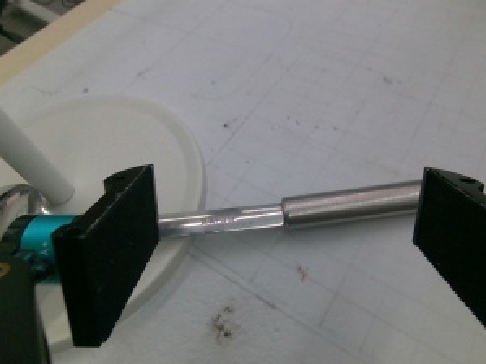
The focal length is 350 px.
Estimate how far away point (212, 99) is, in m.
0.319
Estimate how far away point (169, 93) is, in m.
0.331
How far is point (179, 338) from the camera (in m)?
0.203
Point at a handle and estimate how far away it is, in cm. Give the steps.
Pixel: (350, 202)
Endpoints: (350, 188), (354, 217)
Apparent span = √((354 - 350)² + (217 - 188)²) = 29 px
True span ≈ 1.9 cm
Depth = focal length · true span / apparent span = 350 · 1.9 / 29 = 22.9 cm
